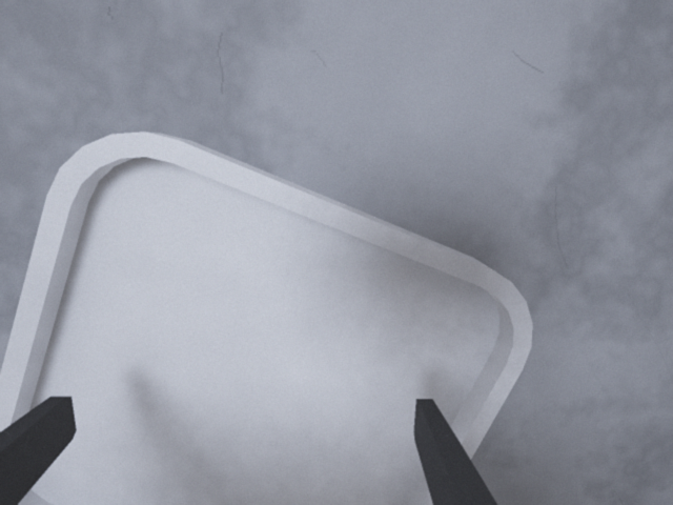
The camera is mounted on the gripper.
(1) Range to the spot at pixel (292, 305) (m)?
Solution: 0.126
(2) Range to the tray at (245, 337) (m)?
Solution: 0.127
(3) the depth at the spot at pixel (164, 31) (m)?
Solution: 0.106
